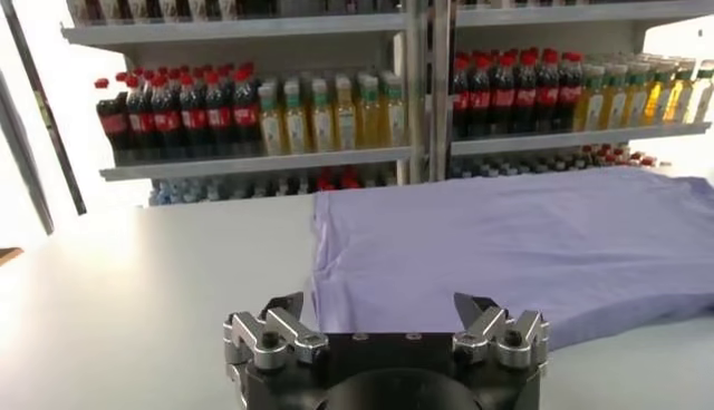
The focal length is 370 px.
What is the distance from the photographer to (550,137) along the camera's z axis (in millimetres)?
1120

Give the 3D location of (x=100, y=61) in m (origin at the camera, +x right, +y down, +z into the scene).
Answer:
(-0.913, -0.531, 1.300)

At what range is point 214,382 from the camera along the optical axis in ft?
0.85

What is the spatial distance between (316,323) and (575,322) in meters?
0.20

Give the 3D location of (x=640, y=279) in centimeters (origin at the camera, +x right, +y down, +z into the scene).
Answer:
(26.4, 6.3, 33.9)

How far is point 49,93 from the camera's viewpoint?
4.673 ft

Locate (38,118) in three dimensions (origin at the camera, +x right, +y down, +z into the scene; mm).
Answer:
(-1383, -400, 1584)

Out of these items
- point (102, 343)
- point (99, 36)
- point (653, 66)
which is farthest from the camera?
point (653, 66)

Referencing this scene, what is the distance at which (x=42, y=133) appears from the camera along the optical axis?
1.61 metres

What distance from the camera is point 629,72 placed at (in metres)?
1.13

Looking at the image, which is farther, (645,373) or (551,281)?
(551,281)

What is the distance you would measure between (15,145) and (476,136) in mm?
1914

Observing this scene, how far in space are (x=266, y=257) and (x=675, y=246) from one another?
0.44 meters

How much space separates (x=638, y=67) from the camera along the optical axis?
1.10 meters

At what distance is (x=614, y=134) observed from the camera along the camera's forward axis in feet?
3.72

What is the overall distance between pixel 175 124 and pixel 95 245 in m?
0.66

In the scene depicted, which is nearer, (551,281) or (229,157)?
(551,281)

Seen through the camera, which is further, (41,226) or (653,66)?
(41,226)

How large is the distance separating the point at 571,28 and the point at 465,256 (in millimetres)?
1401

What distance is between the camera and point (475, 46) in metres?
1.34

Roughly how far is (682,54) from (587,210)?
4.287 feet

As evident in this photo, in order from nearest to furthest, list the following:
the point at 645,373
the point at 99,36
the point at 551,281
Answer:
the point at 645,373 → the point at 551,281 → the point at 99,36

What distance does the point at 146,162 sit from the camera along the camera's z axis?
105.0cm
